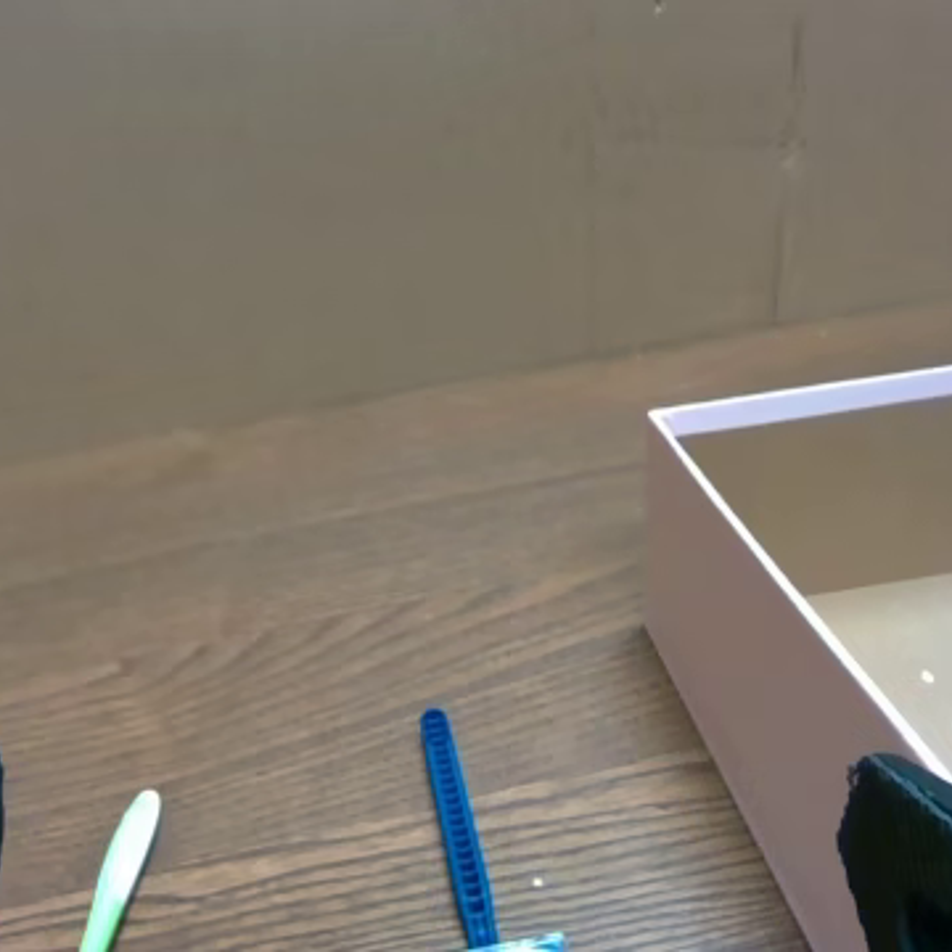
Q1. In this image, is the razor located at x=448, y=810 less than 33 cm from the tips of the fingers? True or false?
A1. True.

